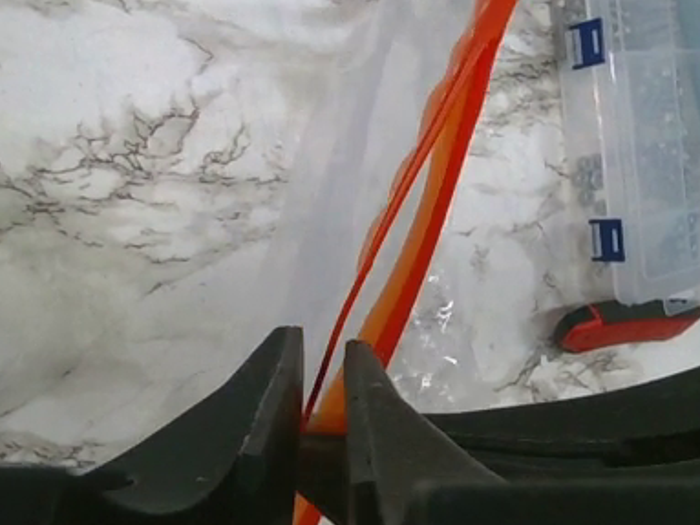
[INFO] dist pixel (233, 182) to pixel (15, 436) (centimetres): 14.6
[INFO] estimated depth of pixel (77, 37) (centimetres): 30.3
[INFO] nearer item, pixel (596, 178) vs pixel (15, 436): pixel (15, 436)
[INFO] pixel (53, 304) depth (centimetres): 30.1
[INFO] pixel (94, 399) depth (from camera) (centimetres): 31.0
